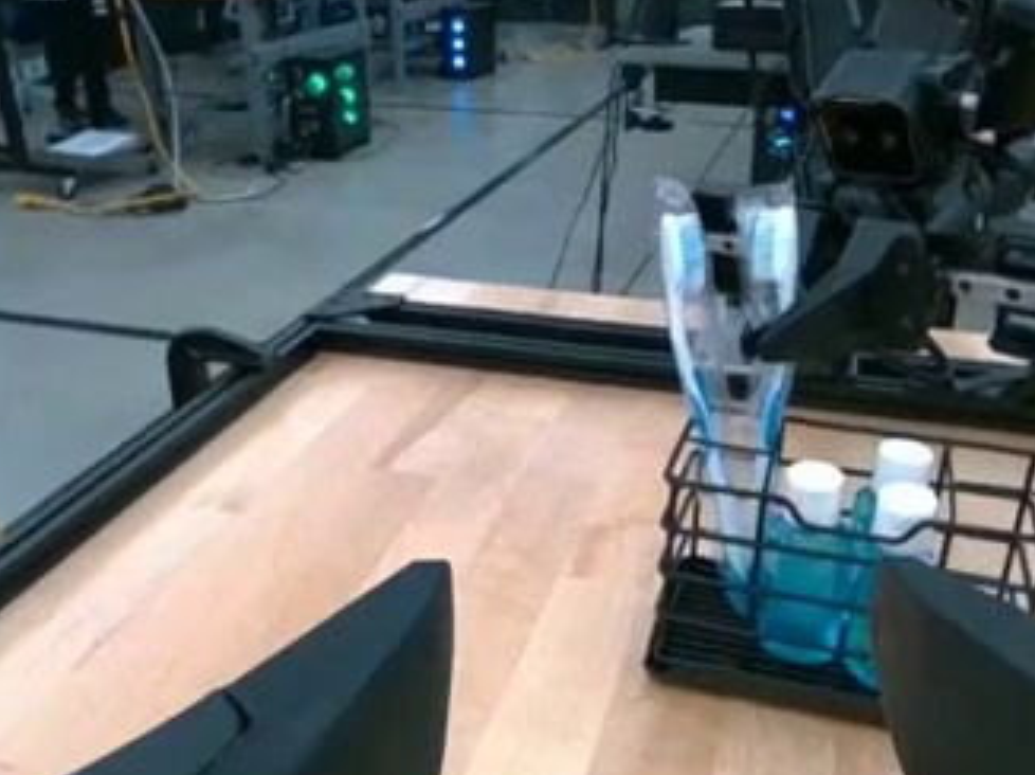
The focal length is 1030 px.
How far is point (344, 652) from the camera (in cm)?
8.2
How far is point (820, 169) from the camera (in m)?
0.471
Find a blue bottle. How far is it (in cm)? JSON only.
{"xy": [811, 551], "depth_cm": 40.3}
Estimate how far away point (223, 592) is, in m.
0.509
